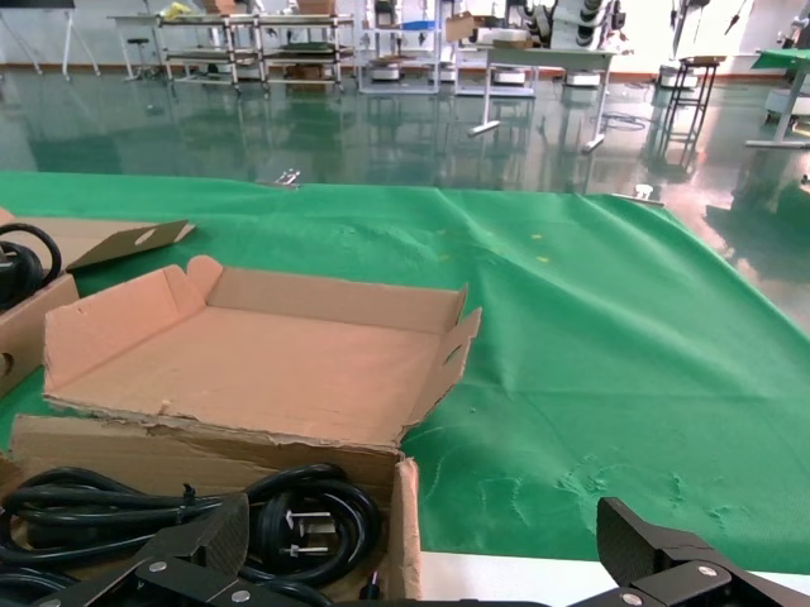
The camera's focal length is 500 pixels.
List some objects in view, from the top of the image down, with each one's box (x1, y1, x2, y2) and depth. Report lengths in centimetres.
- metal shelf cart: [354, 0, 443, 95], 469.6 cm
- open cardboard box: [444, 11, 476, 42], 314.0 cm
- metal shelf cart: [256, 15, 354, 91], 478.7 cm
- metal shelf cart: [157, 15, 261, 92], 499.6 cm
- black stool: [663, 56, 725, 147], 359.6 cm
- black power cable: [602, 111, 651, 132], 375.5 cm
- green tablecloth: [0, 173, 810, 573], 40.3 cm
- open cardboard box: [0, 209, 192, 397], 56.6 cm
- black power cable: [0, 223, 62, 310], 36.8 cm
- open cardboard box: [13, 257, 481, 598], 34.4 cm
- black power cable: [0, 464, 381, 607], 25.0 cm

